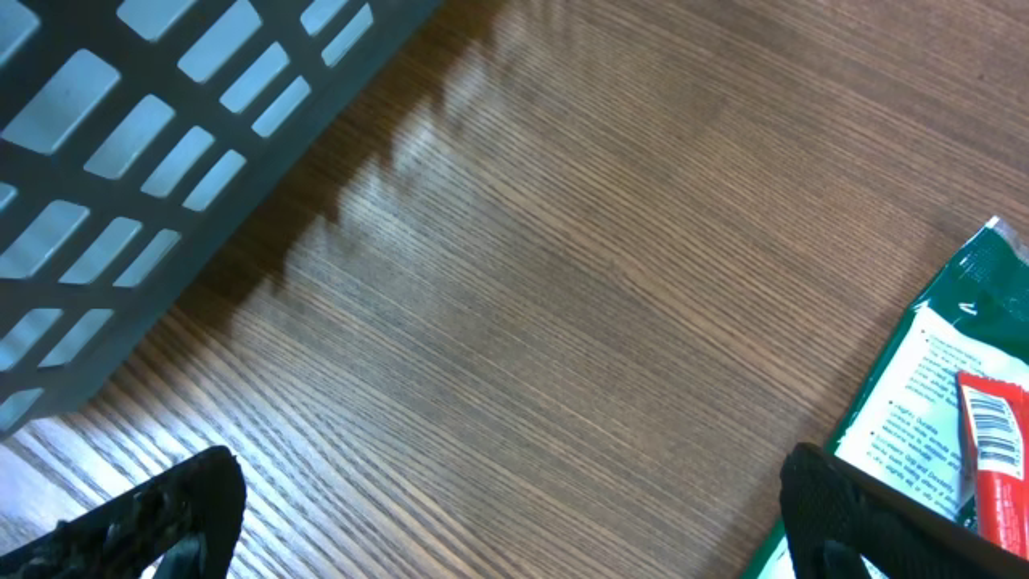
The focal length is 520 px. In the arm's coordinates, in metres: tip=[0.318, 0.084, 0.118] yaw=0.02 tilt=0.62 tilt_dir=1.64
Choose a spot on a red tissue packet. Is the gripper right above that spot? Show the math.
Red tissue packet: at (994, 410)
Spot straight below the gripper: (525, 417)
Gap right in the image ~ 0.179 m
Gap up in the image ~ 0.006 m
Image right, in the arm's axes = (cos(yaw), sin(yaw)) = (cos(0.02), sin(0.02)) = (1.000, 0.020)
Image up, in the arm's axes = (-sin(yaw), cos(yaw)) = (-0.020, 1.000)
Move = gap right * image right + gap up * image up = 0.179 * (1.000, 0.020) + 0.006 * (-0.020, 1.000) = (0.179, 0.010) m
New position = tip + move = (0.318, 0.084) + (0.179, 0.010) = (0.497, 0.094) m
Length of the move = sqrt(0.179**2 + 0.010**2) = 0.179 m
Lined up (within 0.02 m)? 0.179 >= 0.02, so no
